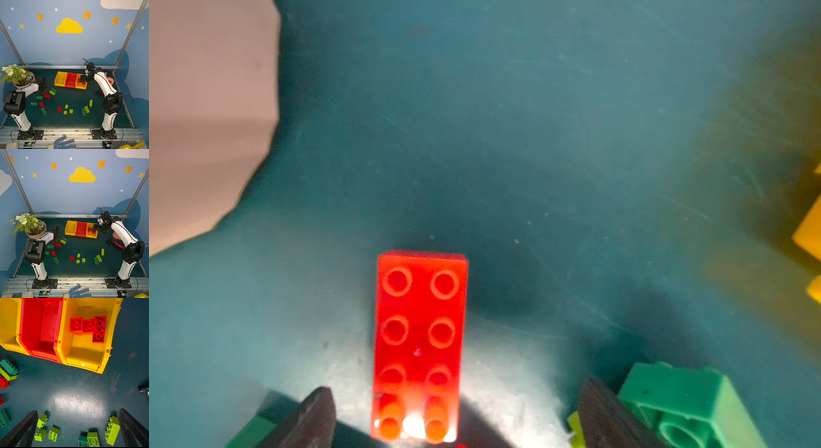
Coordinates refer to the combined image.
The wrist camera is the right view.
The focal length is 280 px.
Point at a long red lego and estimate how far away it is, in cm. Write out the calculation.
Location: (419, 341)
Opposite edges: (415, 440), (423, 252)
Size in pixels = sqrt((423 - 415)^2 + (440 - 252)^2) = 188 px
True size ≈ 6.5 cm
Depth = focal length * true size / size in pixels = 280 * 6.5 / 188 = 9.7 cm
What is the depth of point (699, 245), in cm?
12.3
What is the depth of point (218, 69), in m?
0.081
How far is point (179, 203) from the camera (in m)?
0.085
